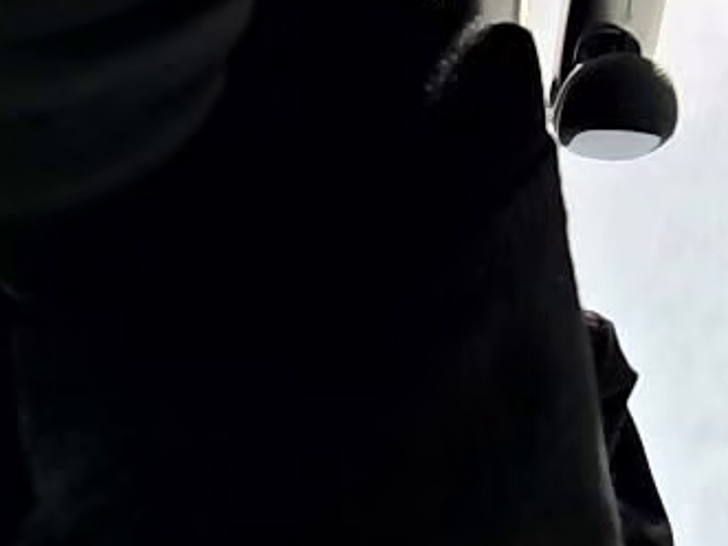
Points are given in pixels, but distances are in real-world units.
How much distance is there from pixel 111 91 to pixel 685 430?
540mm

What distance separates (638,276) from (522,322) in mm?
557

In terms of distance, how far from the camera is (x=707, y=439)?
508 millimetres

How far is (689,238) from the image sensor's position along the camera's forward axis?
1.956ft

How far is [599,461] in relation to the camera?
8.8 centimetres

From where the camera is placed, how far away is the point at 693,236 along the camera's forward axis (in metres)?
0.595

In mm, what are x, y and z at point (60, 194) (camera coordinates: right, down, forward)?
(-34, -9, 81)

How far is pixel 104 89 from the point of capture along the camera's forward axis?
72 mm

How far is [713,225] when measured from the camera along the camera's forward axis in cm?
59.1

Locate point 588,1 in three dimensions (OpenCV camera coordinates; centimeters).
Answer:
(3.9, -4.7, 11.8)

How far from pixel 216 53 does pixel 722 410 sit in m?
0.537

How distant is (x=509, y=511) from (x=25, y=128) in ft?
0.227

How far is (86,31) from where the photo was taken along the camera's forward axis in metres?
0.068

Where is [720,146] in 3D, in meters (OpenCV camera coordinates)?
(0.328, -0.117, 0.627)

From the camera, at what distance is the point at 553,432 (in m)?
0.087

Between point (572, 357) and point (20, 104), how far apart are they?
70 mm

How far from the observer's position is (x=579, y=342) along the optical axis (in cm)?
9.2
